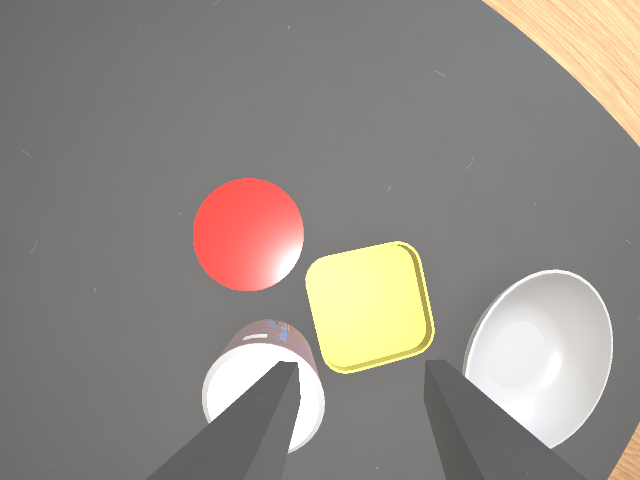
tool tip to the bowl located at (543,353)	0.299 m.
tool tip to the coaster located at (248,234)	0.206 m.
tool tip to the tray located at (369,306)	0.191 m.
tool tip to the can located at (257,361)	0.091 m.
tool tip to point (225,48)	0.328 m.
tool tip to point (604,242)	0.385 m.
